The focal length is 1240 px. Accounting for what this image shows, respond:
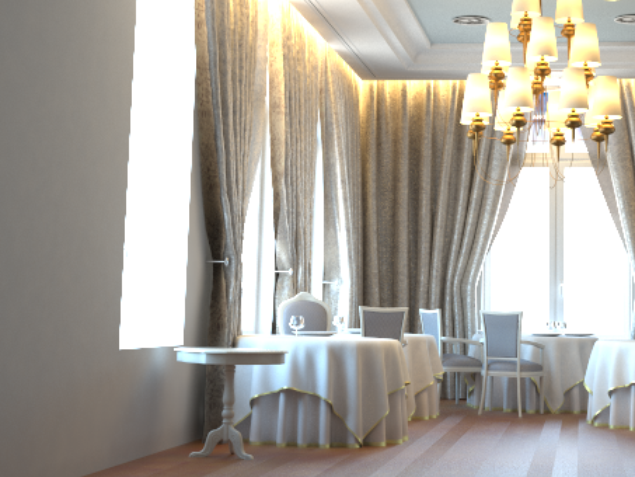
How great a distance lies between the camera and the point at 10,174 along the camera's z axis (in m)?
6.83

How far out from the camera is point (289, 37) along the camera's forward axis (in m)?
12.5

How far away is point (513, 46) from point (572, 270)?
827 cm

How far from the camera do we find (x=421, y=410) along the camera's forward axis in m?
12.7

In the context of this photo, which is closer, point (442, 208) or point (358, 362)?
point (358, 362)

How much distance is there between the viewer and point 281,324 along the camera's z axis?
38.4 feet

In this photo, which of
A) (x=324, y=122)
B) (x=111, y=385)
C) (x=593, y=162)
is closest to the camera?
(x=111, y=385)

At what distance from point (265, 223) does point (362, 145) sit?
3.97 meters

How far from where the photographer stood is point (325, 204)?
14.7 meters

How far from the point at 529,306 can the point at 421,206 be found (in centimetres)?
710

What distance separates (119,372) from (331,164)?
21.5 feet

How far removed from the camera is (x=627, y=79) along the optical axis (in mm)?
15539

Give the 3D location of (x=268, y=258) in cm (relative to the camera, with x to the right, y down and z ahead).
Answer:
(-49, 20, 1266)

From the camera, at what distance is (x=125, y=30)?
27.7 ft

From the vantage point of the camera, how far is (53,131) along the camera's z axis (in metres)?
7.36

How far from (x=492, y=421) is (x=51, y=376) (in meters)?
6.19

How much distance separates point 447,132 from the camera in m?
15.9

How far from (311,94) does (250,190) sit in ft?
8.52

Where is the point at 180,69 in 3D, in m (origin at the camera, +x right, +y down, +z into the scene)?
(-1.10, -1.36, 9.98)

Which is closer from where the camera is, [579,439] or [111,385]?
[111,385]

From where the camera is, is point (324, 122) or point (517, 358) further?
point (324, 122)

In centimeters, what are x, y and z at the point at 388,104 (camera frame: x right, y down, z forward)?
(95, -177, 1632)

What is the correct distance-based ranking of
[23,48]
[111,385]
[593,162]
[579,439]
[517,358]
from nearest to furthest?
[23,48], [111,385], [579,439], [517,358], [593,162]
